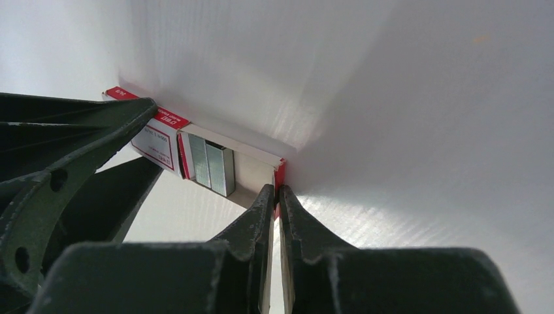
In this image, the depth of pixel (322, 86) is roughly 11 centimetres.
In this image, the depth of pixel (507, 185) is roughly 9 centimetres.
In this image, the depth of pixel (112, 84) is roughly 19 centimetres.
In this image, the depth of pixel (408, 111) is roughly 10 centimetres.
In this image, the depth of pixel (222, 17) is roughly 12 centimetres.
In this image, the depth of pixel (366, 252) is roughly 3 centimetres.
